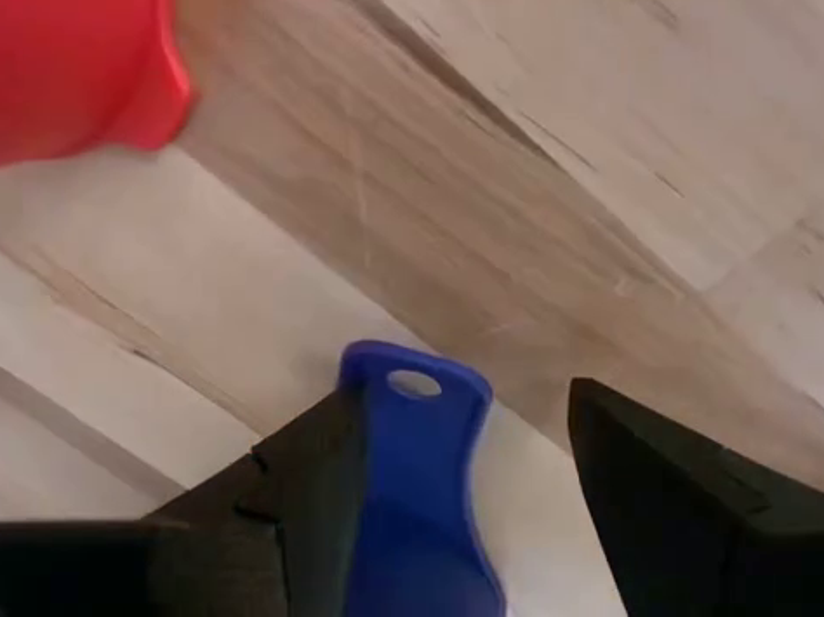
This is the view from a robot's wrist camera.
How big is the gap between the gripper tips and the red cup?
1: 75.8 cm
2: 18.0 cm
3: 36.9 cm
4: 8.8 cm

4: 8.8 cm

